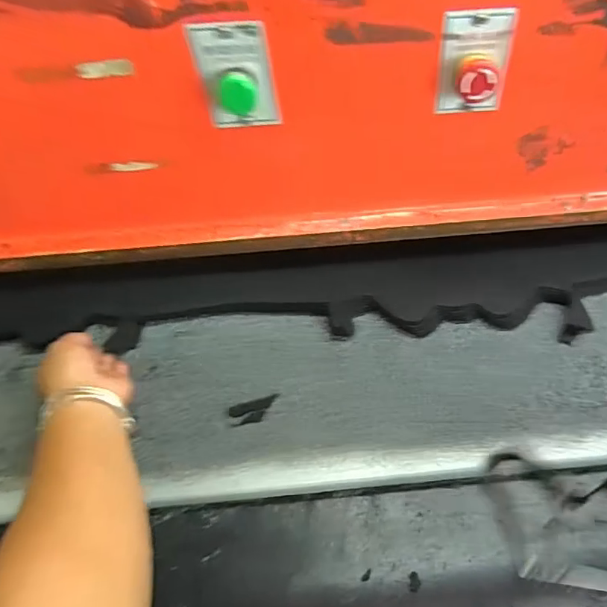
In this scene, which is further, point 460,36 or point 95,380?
point 95,380

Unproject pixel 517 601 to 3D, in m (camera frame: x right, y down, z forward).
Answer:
(0.204, 0.286, 0.407)

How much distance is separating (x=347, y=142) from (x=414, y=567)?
45.3 cm

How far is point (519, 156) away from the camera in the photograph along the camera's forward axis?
52.4 cm

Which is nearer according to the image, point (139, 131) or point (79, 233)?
point (139, 131)

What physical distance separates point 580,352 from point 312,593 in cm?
40.7

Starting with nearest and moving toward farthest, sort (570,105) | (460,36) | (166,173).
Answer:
(460,36) → (570,105) → (166,173)

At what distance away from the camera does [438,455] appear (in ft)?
1.606

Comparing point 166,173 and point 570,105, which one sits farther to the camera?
point 166,173

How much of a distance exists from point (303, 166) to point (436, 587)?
0.468 m

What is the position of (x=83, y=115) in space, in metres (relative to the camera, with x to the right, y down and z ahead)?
(-0.196, -0.169, 0.511)

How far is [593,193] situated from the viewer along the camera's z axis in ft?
1.800

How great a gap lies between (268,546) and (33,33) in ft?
1.659

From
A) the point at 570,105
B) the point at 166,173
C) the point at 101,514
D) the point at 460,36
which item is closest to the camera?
the point at 101,514

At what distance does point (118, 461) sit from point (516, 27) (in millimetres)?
493

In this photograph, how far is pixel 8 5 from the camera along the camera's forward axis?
1.466ft

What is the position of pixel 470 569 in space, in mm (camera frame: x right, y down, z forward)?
(168, 268, 438)

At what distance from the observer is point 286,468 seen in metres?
0.495

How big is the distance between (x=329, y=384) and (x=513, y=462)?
0.724ft

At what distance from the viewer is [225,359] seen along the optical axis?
591 mm

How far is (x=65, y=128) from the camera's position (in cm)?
51.6

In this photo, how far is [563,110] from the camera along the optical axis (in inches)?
18.94

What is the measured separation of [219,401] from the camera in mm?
561
